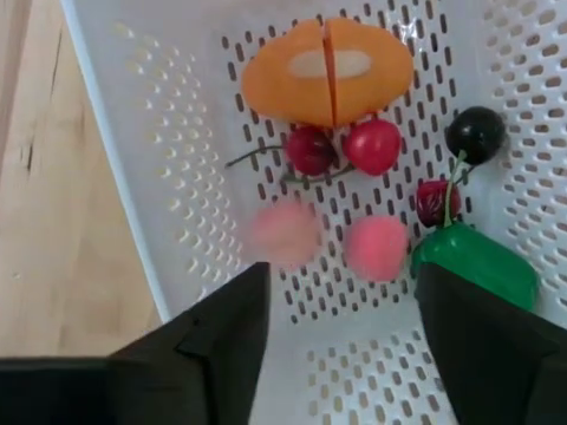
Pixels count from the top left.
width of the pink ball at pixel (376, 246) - 1.1 inches.
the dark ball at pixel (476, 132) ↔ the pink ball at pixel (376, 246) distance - 2.6 inches.
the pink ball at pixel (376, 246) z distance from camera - 6.7 inches.
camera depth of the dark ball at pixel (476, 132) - 6.5 inches.
